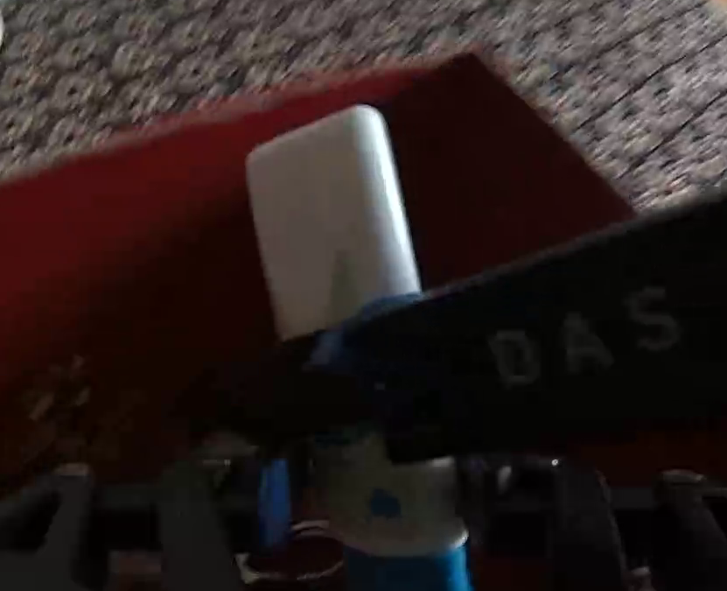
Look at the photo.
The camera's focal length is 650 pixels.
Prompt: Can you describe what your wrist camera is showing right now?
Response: I'm looking down into an open container that stands on a textured, patterned surface, with a smooth rounded rectangular object inside it. Dark gripper parts, one of them marked with letters, reach in from the side and bottom of the view. The picture is dim and somewhat blurry.

Prompt: How distant is the spot at pixel (210, 66) from the power bank located at (329, 224)? A rough figure will do.
Response: 34 cm

Prompt: Find the difference in distance from the camera, the spot at pixel (612, 95) versus the power bank located at (329, 224). A rough figure will do.
Response: 30 cm

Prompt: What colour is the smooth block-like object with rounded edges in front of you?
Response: It is white.

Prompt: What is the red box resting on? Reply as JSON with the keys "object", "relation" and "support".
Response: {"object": "red box", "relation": "on", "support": "patterned carpet"}

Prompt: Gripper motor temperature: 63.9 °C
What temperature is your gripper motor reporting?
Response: My gripper motor is reporting 63.9 °C.

